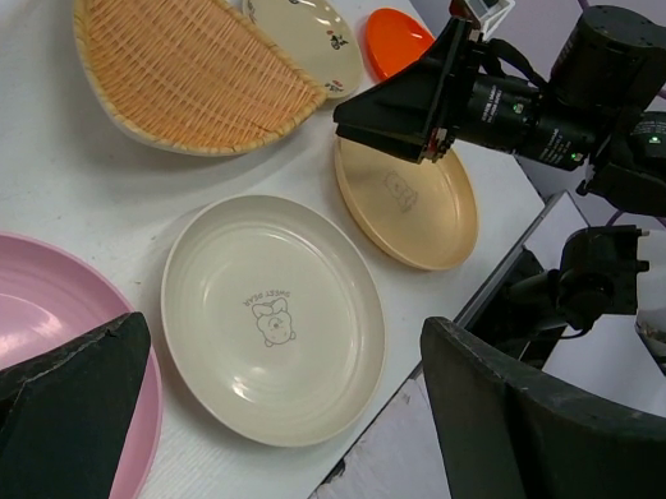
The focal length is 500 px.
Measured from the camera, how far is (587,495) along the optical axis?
64 mm

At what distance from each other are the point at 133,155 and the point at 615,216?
0.66 meters

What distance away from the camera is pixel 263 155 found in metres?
0.46

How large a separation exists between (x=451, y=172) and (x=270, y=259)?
0.28 metres

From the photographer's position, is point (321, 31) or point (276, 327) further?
point (321, 31)

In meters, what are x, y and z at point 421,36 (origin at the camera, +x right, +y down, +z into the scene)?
(0.116, -0.283, 0.683)

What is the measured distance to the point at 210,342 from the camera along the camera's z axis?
35.7 centimetres

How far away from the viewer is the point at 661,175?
39.0cm

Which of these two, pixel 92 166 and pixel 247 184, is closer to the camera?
pixel 92 166

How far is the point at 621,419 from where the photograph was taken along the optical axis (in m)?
0.07

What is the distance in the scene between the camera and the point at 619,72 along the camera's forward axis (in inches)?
13.92

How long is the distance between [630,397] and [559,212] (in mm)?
277

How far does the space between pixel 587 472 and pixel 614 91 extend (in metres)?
0.37

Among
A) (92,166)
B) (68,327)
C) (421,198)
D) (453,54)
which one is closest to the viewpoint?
(68,327)

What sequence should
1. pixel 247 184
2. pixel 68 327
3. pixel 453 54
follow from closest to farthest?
pixel 68 327 < pixel 453 54 < pixel 247 184

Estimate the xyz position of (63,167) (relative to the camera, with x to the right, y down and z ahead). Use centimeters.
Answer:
(-18.9, -5.7, 34.0)

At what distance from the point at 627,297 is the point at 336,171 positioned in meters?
0.30

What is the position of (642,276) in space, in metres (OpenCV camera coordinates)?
(0.282, 0.025, 0.473)

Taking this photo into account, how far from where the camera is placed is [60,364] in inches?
3.84

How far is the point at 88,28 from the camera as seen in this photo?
36.3 cm

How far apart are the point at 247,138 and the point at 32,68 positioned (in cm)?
16.5

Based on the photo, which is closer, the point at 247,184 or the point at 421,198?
the point at 247,184

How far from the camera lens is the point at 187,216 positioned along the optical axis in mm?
387
